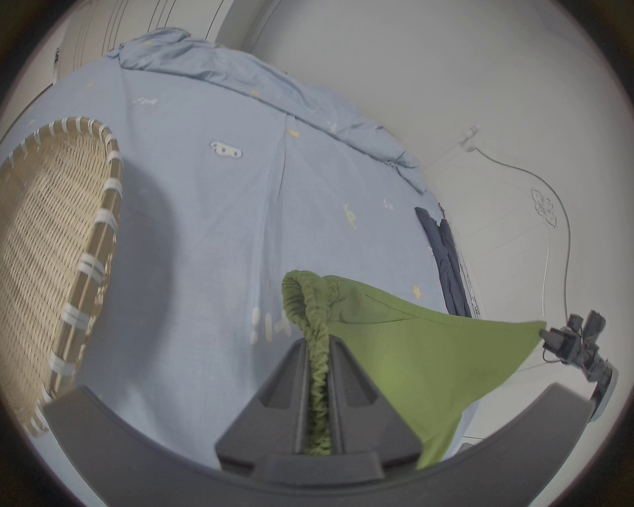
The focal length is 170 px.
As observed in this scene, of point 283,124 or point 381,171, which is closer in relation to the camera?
point 283,124

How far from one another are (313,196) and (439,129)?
148.9cm

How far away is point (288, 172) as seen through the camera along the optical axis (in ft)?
0.875

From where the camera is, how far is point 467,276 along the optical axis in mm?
706

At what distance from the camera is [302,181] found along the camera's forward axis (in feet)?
0.905

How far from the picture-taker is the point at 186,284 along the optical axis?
0.127m

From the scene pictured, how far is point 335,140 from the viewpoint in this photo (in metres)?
0.456

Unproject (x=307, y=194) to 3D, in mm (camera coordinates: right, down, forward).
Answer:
(-15, -95, 268)

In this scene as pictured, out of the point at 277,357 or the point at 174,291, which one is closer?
the point at 174,291

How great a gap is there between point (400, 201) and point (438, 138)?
1.080 m

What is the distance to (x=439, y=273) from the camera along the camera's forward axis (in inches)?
18.47

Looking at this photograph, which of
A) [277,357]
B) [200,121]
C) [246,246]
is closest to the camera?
[277,357]

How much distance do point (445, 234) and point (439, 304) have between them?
1.259ft

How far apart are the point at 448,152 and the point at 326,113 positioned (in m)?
1.052

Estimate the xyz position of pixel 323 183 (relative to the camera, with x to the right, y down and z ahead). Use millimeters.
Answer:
(11, -132, 307)

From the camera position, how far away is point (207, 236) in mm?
156

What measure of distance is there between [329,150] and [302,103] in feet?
0.619

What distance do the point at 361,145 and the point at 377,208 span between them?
0.290m

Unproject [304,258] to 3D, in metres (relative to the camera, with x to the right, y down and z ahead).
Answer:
(-0.015, 0.006, 0.213)

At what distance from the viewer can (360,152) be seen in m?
0.526

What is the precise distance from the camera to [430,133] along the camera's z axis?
1050 mm

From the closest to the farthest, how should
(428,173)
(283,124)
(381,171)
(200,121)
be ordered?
(200,121) < (283,124) < (381,171) < (428,173)

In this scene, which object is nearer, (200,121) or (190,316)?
(190,316)
